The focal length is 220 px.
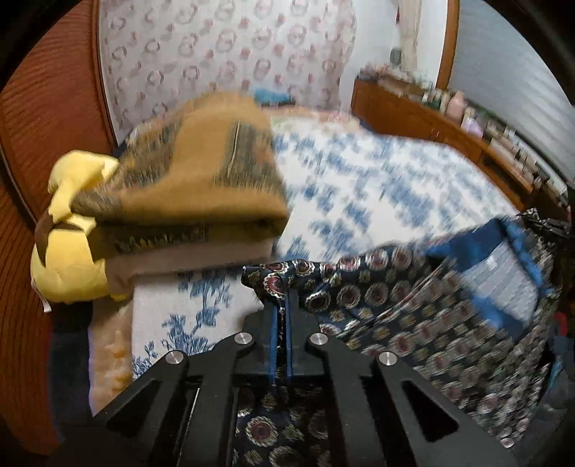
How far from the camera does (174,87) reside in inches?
54.45

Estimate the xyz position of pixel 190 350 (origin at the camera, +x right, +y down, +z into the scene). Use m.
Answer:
(-0.059, 0.070, 0.124)

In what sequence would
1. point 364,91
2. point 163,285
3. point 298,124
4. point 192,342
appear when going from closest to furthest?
point 192,342, point 163,285, point 298,124, point 364,91

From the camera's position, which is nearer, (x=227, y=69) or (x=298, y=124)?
(x=298, y=124)

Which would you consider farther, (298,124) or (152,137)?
(298,124)

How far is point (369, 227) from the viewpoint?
194mm

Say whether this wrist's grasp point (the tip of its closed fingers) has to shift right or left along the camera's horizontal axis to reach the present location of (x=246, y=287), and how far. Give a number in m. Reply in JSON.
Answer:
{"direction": "left", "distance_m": 0.025}

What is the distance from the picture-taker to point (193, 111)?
0.226 meters

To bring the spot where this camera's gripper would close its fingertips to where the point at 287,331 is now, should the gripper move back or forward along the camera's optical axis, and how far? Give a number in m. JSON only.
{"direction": "back", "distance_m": 0.048}

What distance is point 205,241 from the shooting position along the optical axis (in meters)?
0.148

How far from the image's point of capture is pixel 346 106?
77.66 inches

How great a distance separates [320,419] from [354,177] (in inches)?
9.59

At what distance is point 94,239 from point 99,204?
38 millimetres

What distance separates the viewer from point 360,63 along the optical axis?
161.0 centimetres

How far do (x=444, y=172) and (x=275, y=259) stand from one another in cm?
34.9

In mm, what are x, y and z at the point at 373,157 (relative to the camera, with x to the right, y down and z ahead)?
(136, -127, 294)

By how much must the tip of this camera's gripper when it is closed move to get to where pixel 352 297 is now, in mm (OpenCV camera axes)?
(45, 0, 3)

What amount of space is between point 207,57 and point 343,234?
78.55 inches

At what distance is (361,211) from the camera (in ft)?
0.682

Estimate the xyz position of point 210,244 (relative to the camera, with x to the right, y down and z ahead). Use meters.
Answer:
(-0.050, 0.002, 0.150)

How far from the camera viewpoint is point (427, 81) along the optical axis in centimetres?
122.7

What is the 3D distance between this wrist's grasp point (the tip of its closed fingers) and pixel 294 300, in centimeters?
2.7

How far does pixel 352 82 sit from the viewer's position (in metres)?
1.771

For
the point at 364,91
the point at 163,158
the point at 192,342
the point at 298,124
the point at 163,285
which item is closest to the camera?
the point at 192,342

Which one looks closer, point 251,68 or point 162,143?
point 162,143

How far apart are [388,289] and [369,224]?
0.259 feet

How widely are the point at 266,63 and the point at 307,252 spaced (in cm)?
204.8
